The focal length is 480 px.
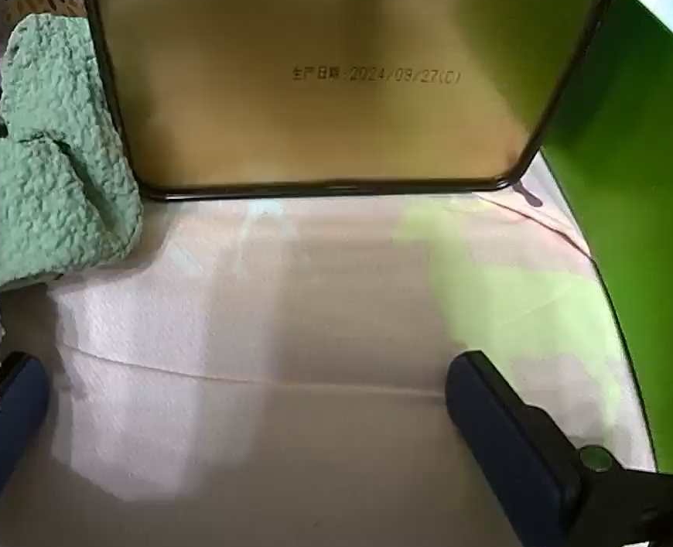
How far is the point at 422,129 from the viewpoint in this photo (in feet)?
0.40

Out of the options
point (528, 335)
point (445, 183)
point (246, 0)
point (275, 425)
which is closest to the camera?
point (246, 0)

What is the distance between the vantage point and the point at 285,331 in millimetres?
114

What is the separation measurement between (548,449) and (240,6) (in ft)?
0.34

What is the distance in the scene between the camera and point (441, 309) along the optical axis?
123mm

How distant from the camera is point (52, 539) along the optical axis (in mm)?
78

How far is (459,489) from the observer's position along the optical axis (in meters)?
0.10

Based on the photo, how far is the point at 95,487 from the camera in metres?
0.09

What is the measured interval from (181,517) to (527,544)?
0.07 meters

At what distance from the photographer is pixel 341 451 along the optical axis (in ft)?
0.33

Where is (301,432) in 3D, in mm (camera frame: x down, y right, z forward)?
(35, -7, 102)

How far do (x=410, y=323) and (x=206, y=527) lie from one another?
68 millimetres

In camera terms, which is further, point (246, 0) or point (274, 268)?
point (274, 268)

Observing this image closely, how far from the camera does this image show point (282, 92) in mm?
104

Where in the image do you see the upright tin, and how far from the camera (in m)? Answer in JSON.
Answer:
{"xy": [326, 34], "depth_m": 0.092}

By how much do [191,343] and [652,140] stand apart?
0.406ft

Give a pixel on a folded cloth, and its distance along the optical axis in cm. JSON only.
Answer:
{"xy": [48, 158], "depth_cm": 9.1}

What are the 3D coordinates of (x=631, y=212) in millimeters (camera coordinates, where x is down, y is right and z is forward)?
(-14, 83, 113)

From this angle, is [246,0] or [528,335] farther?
[528,335]
